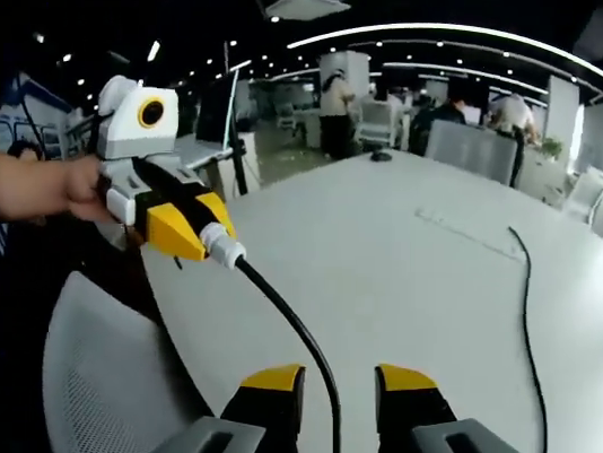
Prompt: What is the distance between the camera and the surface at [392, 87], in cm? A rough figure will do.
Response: Around 295 cm.

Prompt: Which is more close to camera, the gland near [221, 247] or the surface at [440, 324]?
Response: The gland near [221, 247].

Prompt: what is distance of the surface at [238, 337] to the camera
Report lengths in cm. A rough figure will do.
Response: Around 30 cm.

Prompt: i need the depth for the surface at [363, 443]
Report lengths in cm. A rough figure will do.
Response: Around 16 cm.

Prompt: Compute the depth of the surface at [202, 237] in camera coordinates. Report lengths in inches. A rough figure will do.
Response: Around 5 in.

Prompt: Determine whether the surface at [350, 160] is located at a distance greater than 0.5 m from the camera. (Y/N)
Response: Y.

